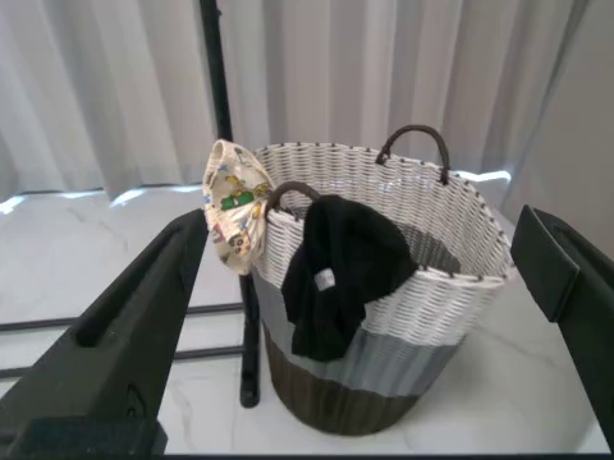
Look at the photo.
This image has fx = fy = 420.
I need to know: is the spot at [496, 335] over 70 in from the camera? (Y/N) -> N.
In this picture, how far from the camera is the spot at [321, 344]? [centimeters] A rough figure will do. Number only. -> 54
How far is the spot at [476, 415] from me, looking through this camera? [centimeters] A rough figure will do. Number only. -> 82
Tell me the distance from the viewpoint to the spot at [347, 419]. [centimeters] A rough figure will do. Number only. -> 76
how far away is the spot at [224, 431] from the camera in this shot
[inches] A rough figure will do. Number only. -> 32
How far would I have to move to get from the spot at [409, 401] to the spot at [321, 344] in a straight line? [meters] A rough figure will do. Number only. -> 0.28
